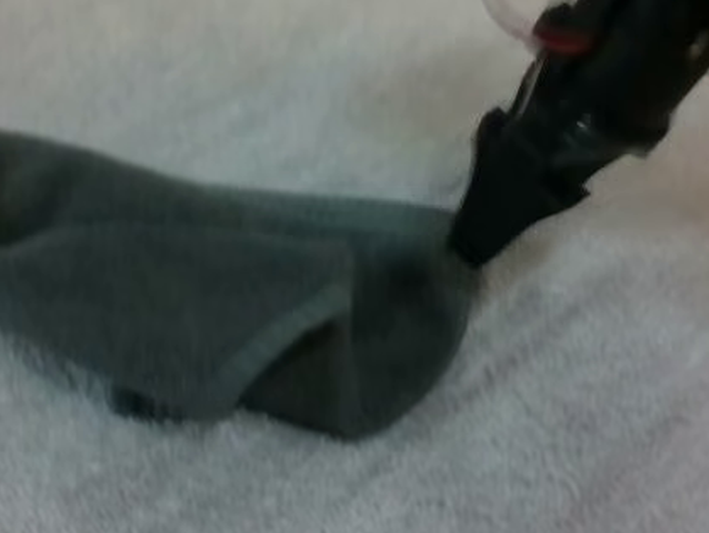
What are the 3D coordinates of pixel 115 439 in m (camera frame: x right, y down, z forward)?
(-0.094, 0.068, 0.407)

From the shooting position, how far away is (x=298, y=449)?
1.366 feet

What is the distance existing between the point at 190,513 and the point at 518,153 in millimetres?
192

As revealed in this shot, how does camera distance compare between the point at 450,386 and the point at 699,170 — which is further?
the point at 699,170

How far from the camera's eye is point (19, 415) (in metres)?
0.407

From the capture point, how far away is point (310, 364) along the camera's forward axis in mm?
432

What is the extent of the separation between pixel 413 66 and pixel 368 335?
167 millimetres

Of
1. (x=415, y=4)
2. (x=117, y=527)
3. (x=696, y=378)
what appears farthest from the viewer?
(x=415, y=4)

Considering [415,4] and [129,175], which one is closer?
[129,175]

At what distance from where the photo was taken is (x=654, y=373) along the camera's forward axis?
0.464 metres

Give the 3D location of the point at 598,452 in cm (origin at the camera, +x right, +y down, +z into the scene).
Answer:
(10.4, 8.0, 43.6)

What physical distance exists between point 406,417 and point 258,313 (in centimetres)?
7.7

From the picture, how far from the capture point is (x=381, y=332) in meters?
0.454

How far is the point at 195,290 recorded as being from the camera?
43.3cm

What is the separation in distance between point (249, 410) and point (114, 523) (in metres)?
0.071

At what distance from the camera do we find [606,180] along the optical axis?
52.7 centimetres

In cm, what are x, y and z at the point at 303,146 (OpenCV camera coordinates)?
(-2.5, -5.8, 50.7)

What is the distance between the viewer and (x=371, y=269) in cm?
46.8

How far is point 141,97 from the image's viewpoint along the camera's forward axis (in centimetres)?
50.9

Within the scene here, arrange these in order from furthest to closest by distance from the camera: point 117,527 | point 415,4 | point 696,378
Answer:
point 415,4 > point 696,378 > point 117,527

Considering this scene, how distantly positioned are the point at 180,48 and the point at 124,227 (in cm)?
13.0

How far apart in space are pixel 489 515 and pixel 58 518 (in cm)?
16.8
